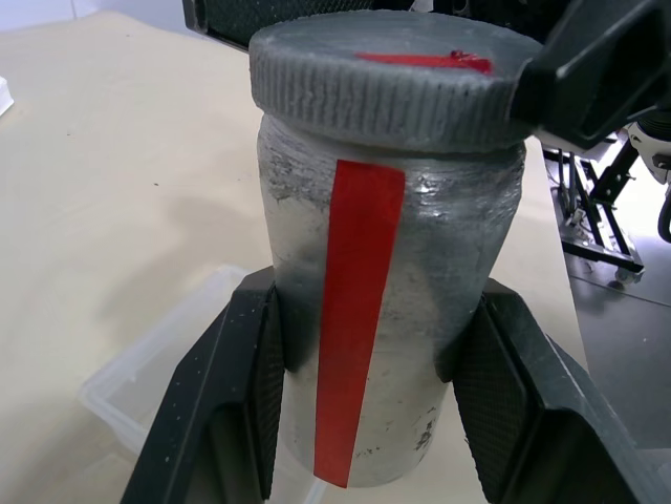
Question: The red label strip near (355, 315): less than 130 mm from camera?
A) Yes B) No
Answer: A

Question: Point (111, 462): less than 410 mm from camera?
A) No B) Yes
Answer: B

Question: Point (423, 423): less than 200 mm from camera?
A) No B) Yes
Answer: B

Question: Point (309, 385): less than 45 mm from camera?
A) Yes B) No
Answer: B

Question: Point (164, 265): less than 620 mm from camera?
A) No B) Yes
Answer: B

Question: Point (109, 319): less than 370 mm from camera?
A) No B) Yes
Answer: B

